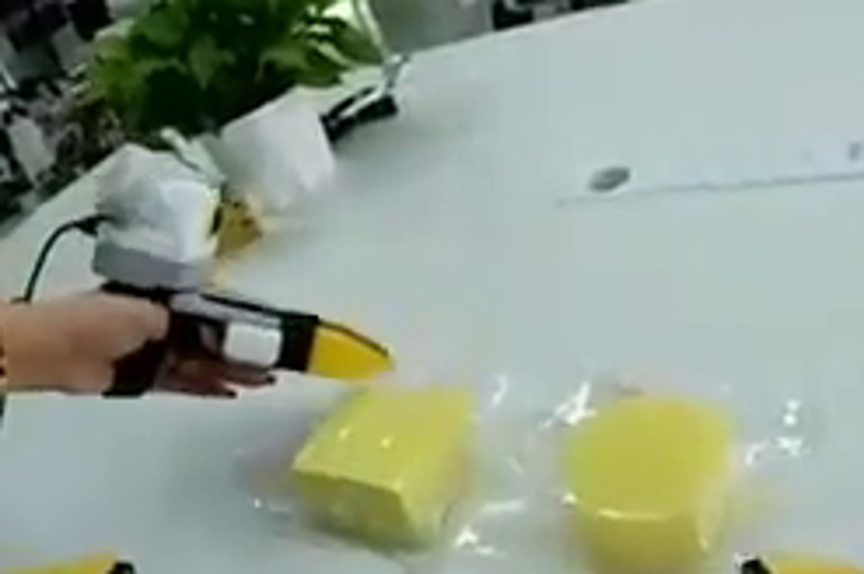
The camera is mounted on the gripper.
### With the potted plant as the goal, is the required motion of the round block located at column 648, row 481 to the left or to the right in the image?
Left.

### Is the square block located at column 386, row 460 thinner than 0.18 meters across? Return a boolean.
True

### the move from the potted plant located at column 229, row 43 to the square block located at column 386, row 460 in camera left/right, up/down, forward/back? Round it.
Right by 0.21 meters, down by 0.35 meters, back by 0.44 meters.

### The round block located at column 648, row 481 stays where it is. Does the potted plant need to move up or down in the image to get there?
Down.

